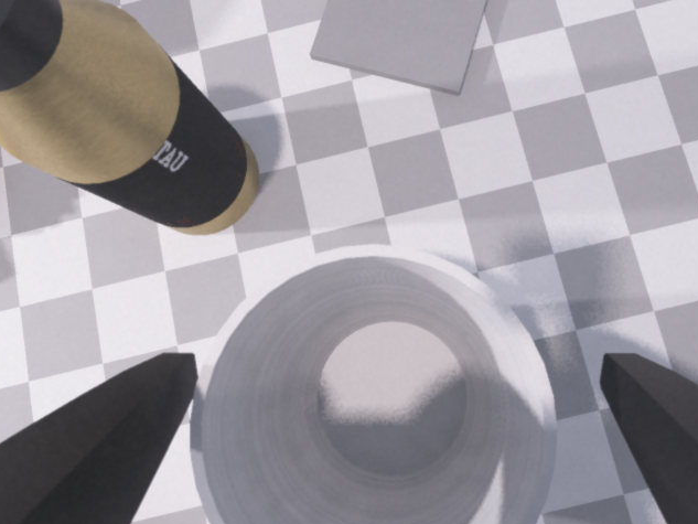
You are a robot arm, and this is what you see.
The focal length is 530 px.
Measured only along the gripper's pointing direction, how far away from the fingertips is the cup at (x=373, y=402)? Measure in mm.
45mm
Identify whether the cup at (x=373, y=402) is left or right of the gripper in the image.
left
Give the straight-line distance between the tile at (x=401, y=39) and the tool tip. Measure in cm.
14.6cm
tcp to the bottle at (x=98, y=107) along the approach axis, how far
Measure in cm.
0.9cm
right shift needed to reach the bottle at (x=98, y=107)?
no
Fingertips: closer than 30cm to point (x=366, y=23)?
yes
